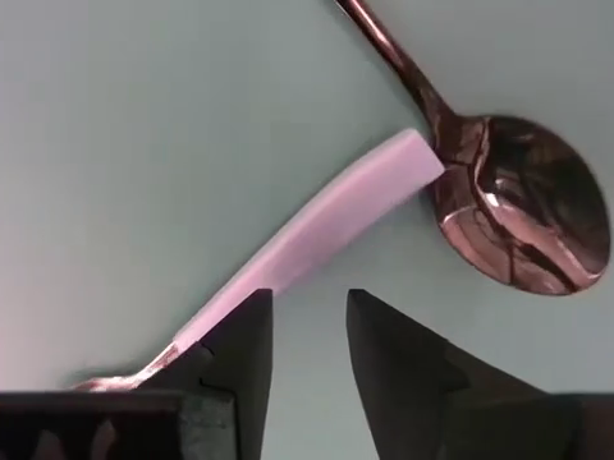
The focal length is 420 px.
> Depth to the point at (606, 164), please.
about 4.9 inches
> Need depth of the point at (609, 176) from the camera.
about 5.0 inches
> Which is at less depth: the point at (599, 224) or the point at (307, 387)?
the point at (599, 224)
> Distance of the point at (247, 116) from the lens?
about 4.0 inches
> Distance of the point at (157, 258) from the lens?
about 4.5 inches
> Give the depth of the point at (459, 179) relative to the camera.
about 4.3 inches
